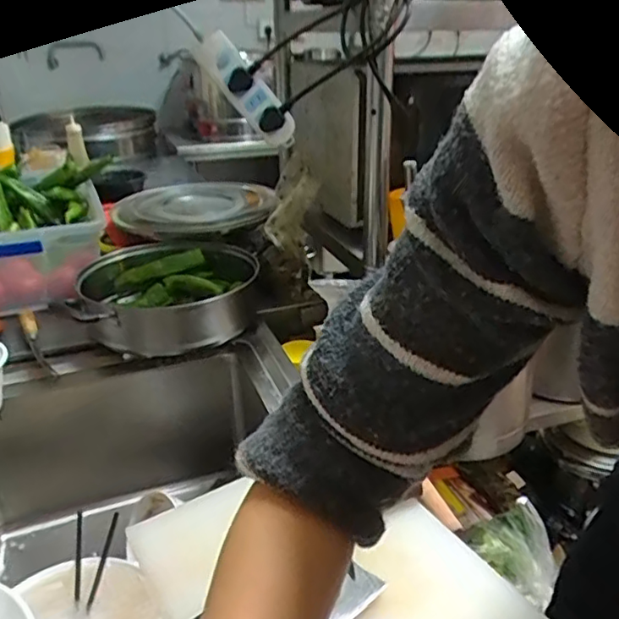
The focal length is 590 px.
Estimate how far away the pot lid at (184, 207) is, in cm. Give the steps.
Edge pixels: (111, 214), (276, 205)
Actual size ≈ 37.1 cm
Size in pixels = sqrt((276 - 111)^2 + (214 - 205)^2) = 165 px
Depth = focal length * actual size / size in pixels = 590 * 37.1 / 165 = 132.7 cm
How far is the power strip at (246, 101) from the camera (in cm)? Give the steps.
Edge pixels: (203, 38), (290, 143)
Actual size ≈ 19.5 cm
Size in pixels = sqrt((290 - 203)^2 + (143 - 38)^2) = 136 px
Depth = focal length * actual size / size in pixels = 590 * 19.5 / 136 = 84.6 cm
